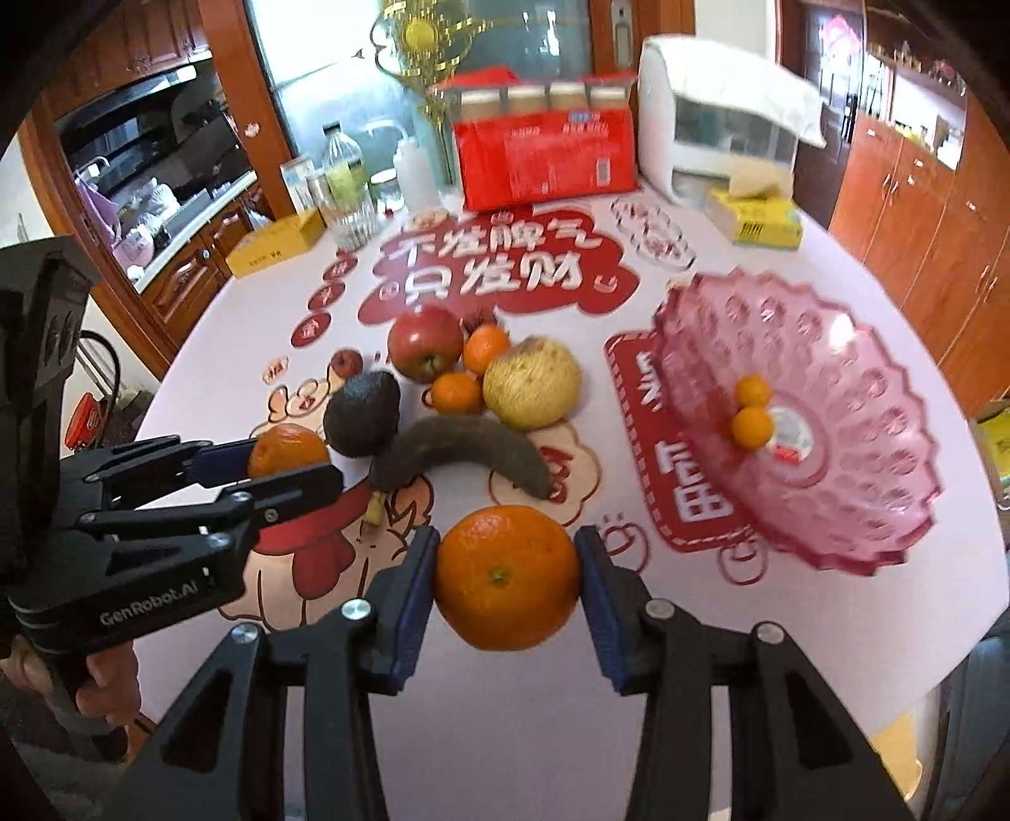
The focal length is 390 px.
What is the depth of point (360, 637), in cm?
7.0
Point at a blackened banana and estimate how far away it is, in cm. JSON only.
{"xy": [464, 452], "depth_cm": 26.7}
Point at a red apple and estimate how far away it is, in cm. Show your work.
Location: (424, 343)
Opposite edges: (392, 363), (460, 322)
Size in pixels = sqrt((460 - 392)^2 + (363 - 322)^2) = 79 px
Actual size ≈ 6.4 cm
Depth = focal length * actual size / size in pixels = 390 * 6.4 / 79 = 31.6 cm
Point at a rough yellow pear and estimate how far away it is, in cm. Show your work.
Location: (532, 382)
Opposite edges: (486, 407), (578, 361)
Size in pixels = sqrt((578 - 486)^2 + (407 - 361)^2) = 103 px
Actual size ≈ 7.2 cm
Depth = focal length * actual size / size in pixels = 390 * 7.2 / 103 = 27.3 cm
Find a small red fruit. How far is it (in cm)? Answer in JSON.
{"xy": [346, 363], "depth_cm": 33.1}
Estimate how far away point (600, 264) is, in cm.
40.9
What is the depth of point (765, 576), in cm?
20.8
